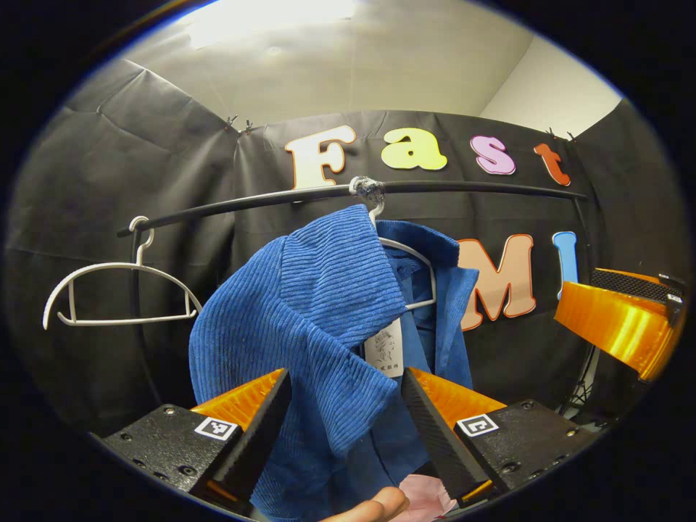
(1) Report the depth value at the point at x=490, y=262.
Solution: 58.7 centimeters.
(2) The blue corduroy shirt at x=309, y=319 — depth?
Solution: 14.6 centimeters.
(3) what is distance of the black rail at x=243, y=203 to the camera
Solution: 26.7 centimeters.
(4) i need the depth for the point at x=291, y=317
Solution: 14.4 centimeters.
